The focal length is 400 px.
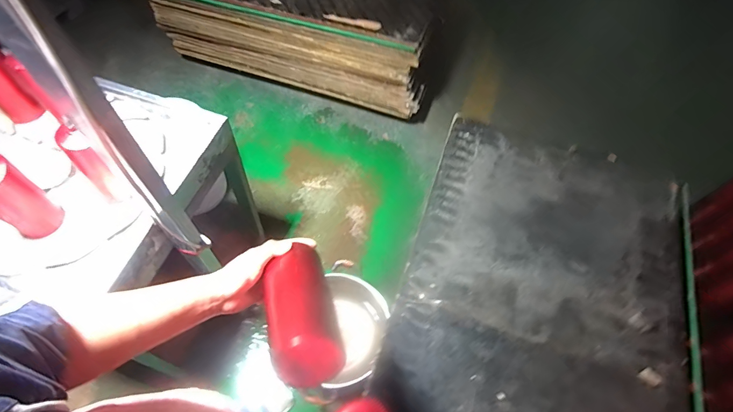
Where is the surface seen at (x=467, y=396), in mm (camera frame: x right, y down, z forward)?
(197, 375, 798)

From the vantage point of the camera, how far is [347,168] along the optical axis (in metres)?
1.754

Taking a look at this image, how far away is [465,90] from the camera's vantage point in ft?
6.600

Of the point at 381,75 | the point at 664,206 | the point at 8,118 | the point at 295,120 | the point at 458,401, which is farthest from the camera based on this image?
the point at 295,120

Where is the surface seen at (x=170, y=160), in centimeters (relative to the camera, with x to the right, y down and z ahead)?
(-44.8, -10.4, 89.1)

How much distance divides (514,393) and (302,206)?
1.064 metres

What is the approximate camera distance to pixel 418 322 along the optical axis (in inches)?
34.26

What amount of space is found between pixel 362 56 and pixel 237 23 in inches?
21.34

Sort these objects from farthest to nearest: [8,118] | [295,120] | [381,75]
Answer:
[295,120] → [381,75] → [8,118]

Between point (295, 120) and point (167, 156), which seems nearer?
point (167, 156)

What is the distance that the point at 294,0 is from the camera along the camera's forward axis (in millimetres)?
1602

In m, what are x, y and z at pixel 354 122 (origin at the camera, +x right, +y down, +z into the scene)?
(-0.060, -0.392, 1.886)

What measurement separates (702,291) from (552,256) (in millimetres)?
328

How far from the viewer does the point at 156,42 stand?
6.569 ft

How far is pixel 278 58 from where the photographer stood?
68.69 inches

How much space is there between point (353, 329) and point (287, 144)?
0.920 meters

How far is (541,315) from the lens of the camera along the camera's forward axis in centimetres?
90.1

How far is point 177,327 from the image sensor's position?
1.564ft

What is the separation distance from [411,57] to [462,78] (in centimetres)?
58.8

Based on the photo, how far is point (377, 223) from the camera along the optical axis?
65.68 inches

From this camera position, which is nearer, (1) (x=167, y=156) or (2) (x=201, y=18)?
(1) (x=167, y=156)

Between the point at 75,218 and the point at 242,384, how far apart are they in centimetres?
74.3

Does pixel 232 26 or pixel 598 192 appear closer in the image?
pixel 598 192
